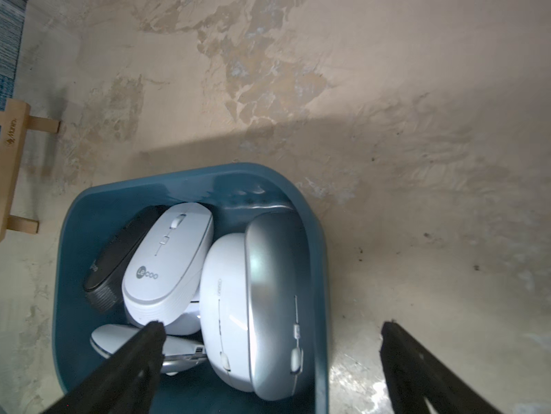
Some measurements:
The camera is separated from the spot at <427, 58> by 6 inches.
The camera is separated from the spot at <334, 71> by 7 inches.
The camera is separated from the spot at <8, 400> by 14 inches.
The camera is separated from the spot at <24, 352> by 14 inches.
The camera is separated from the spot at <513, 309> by 5 inches.
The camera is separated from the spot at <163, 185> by 7 inches.
